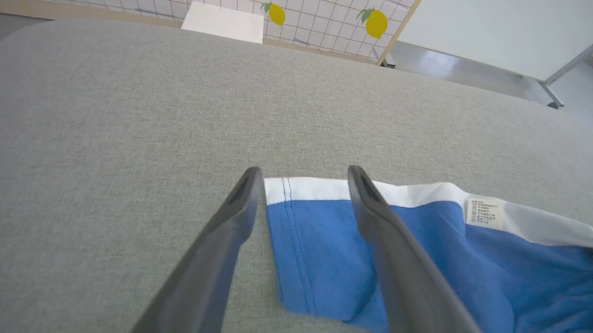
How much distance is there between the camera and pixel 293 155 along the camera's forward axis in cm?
20.9

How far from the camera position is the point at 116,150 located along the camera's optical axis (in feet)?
0.586

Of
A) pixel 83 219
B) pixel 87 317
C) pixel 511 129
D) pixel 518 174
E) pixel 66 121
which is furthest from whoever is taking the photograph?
pixel 511 129

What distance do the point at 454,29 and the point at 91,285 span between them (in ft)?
4.333

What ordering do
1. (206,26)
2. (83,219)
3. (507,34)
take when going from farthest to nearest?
(507,34) → (206,26) → (83,219)

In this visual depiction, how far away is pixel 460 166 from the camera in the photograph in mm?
254

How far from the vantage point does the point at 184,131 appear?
200mm

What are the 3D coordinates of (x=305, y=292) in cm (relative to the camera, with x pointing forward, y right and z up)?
(14.5, 0.7, -8.6)

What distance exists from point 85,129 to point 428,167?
0.324 m

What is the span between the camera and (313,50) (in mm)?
819

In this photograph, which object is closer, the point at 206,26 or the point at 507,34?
the point at 206,26

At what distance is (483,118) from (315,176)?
300mm

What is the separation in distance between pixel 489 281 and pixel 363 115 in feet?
0.605

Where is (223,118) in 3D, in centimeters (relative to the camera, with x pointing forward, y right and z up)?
(21.5, -6.7, 3.8)

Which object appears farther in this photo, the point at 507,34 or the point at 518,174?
the point at 507,34

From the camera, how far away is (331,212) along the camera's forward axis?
0.585 feet

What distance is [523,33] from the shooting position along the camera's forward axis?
972mm

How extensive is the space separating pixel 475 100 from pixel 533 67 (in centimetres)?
132.4

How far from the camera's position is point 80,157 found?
0.171 metres

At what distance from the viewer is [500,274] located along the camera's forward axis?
0.528 feet

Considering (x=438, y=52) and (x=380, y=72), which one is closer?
(x=380, y=72)

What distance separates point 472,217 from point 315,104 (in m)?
0.180

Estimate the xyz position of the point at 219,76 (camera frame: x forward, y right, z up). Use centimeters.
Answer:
(24.5, -8.0, 8.8)
